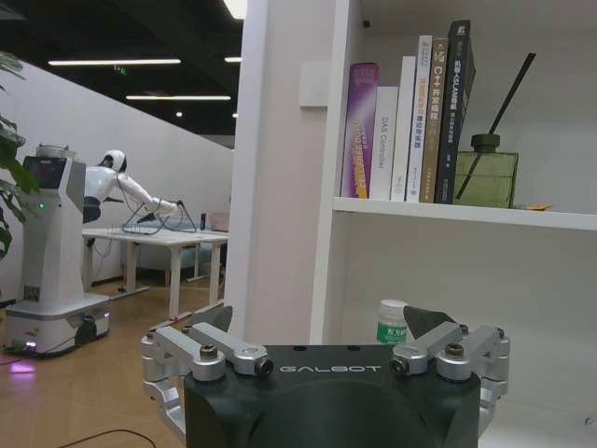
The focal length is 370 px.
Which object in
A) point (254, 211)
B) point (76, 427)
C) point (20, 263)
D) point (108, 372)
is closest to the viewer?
point (254, 211)

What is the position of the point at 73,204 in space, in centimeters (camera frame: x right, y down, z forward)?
(-145.0, -14.8, 235.4)

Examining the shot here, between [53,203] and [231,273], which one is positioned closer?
[231,273]

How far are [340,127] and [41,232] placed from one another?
2.408 m

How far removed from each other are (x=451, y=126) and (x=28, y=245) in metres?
2.601

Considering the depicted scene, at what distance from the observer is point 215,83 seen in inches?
261.35

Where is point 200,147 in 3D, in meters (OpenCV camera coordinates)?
(-1.532, -1.246, 5.717)

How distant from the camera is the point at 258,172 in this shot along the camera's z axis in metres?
0.795

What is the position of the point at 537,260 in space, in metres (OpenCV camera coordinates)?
(0.433, 0.060, 0.658)

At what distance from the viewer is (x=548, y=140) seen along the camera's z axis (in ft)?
2.123

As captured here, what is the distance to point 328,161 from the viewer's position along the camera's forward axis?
50.3 cm

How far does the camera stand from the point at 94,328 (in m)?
2.542

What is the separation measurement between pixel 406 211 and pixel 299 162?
32.9 cm

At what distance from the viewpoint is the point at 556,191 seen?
64.7 cm

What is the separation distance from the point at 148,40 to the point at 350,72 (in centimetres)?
679.2

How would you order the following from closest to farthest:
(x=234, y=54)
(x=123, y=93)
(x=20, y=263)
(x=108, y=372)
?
(x=108, y=372)
(x=20, y=263)
(x=234, y=54)
(x=123, y=93)

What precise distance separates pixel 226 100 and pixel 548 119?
6.698 meters

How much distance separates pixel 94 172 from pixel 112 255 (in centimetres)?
174.6

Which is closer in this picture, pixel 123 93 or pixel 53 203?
pixel 53 203

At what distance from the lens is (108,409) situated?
180.4cm

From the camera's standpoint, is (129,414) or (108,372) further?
(108,372)

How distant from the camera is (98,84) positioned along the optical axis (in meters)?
6.538

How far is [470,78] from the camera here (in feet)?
1.991
